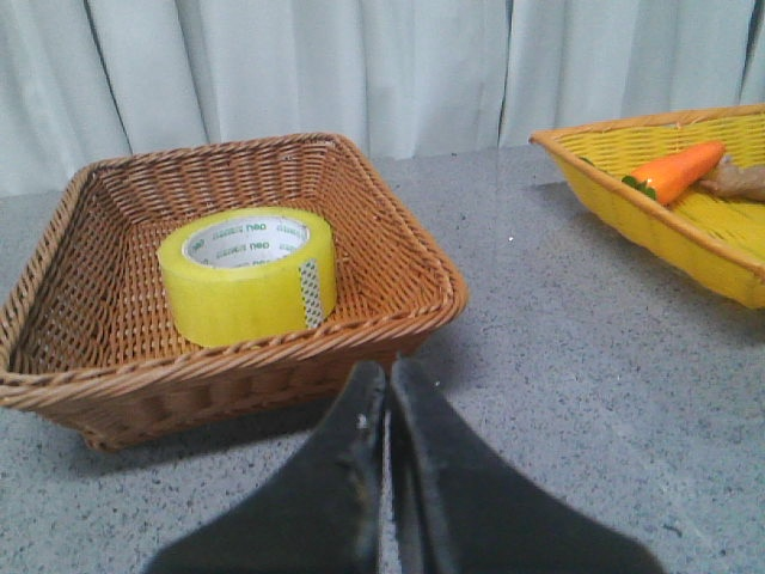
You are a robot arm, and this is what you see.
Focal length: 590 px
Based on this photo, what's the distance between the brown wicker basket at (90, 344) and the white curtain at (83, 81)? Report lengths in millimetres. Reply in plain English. Straight-line distance, the brown wicker basket at (90, 344) to the white curtain at (83, 81): 353 mm.
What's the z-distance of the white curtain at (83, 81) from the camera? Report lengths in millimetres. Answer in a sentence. From where the picture was taken, the white curtain at (83, 81) is about 596 mm away.
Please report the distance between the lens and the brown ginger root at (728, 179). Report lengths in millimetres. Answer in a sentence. The brown ginger root at (728, 179) has a depth from the camera of 537 mm.
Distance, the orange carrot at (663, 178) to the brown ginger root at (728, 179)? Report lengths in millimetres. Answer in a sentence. A straight line from the orange carrot at (663, 178) to the brown ginger root at (728, 179) would be 76 mm long.
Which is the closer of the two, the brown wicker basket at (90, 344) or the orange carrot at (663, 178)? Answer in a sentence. In the comparison between the brown wicker basket at (90, 344) and the orange carrot at (663, 178), the closer to the camera is the brown wicker basket.
